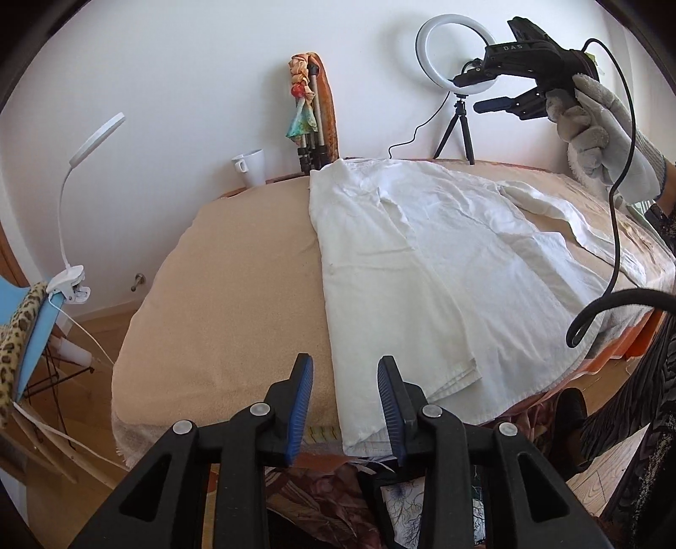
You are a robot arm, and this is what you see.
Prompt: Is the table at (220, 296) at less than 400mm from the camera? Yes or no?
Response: yes

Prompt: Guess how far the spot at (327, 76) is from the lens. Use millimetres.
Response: 496mm

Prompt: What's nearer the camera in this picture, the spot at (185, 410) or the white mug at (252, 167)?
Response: the spot at (185, 410)

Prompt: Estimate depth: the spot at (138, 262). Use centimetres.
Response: 75.2cm

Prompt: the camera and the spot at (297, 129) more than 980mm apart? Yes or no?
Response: no

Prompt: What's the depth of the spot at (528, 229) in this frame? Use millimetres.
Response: 301mm

